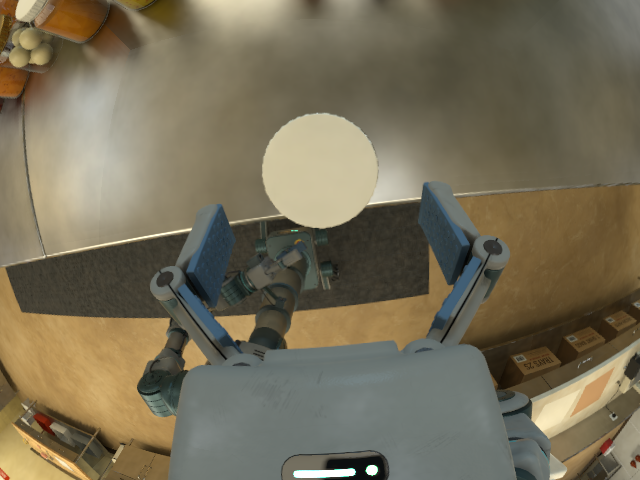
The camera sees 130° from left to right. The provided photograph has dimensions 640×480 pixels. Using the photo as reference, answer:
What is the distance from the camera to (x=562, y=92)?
0.253 meters

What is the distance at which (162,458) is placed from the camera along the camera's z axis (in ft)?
8.088

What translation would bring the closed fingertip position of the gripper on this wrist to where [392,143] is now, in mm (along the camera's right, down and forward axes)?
(78, -92, 155)

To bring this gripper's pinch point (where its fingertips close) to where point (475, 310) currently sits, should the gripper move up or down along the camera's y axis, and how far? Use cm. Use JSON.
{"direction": "down", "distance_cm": 3.7}

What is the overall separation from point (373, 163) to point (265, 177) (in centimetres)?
6.8

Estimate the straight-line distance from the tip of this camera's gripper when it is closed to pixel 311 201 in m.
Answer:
0.042

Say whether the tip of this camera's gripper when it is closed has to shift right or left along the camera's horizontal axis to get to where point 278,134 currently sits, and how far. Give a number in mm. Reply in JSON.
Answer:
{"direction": "left", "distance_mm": 28}

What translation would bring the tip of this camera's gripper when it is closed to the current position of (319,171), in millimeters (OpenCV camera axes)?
(-2, -28, 35)

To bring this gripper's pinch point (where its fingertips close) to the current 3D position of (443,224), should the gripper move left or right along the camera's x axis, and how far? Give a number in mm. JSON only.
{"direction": "right", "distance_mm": 48}

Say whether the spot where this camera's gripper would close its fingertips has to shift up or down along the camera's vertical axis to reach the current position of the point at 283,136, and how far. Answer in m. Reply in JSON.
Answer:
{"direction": "up", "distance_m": 0.050}

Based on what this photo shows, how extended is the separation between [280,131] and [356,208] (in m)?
0.068

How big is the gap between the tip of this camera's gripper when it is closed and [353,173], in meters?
0.048

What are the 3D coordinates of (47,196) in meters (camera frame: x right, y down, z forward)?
(-0.465, -0.074, 0.315)

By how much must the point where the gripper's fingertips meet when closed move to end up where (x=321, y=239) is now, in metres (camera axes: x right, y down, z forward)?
(0.006, 0.012, 1.329)

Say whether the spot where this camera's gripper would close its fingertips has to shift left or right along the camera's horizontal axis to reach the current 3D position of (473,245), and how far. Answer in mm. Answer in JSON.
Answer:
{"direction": "right", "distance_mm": 54}

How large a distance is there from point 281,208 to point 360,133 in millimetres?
68

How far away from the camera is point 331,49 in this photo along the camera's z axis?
0.859ft

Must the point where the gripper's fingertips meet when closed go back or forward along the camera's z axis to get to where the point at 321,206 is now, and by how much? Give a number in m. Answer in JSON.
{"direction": "forward", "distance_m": 0.041}

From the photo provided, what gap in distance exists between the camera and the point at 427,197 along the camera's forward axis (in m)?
0.121

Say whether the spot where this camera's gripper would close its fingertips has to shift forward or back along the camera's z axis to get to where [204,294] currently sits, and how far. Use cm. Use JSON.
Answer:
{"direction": "back", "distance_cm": 2.9}
